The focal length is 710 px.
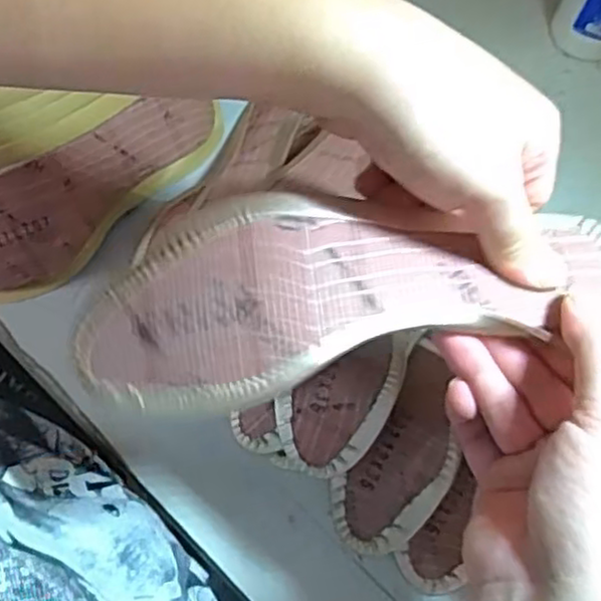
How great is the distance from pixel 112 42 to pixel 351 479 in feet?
1.003

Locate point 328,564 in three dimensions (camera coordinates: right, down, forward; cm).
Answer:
(1.7, 16.5, 44.0)

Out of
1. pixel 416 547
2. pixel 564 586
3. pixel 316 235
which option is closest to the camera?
pixel 564 586

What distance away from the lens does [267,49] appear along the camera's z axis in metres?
0.225

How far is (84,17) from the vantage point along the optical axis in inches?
8.59

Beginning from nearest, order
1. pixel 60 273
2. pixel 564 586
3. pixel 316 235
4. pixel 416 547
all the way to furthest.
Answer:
pixel 564 586
pixel 316 235
pixel 416 547
pixel 60 273

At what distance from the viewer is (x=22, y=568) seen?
0.212 m

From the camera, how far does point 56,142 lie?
17.59 inches

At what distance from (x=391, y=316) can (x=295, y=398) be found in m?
0.177

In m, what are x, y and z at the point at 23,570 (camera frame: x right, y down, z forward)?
(-0.085, 0.083, 0.212)

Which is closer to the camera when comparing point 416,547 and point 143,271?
point 143,271

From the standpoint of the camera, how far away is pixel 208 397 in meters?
0.260

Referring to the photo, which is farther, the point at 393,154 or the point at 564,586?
the point at 393,154

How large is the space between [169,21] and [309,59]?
0.045 metres

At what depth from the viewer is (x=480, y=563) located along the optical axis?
24.4 cm

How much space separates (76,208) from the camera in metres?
0.468

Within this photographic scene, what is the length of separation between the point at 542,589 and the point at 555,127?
0.166m

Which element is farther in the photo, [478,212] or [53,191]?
[53,191]

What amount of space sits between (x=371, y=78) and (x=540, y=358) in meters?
0.128

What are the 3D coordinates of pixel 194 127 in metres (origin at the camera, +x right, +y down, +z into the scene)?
(-0.077, -0.125, 0.513)

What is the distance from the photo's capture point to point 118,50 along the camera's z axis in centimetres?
22.5

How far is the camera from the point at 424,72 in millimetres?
238
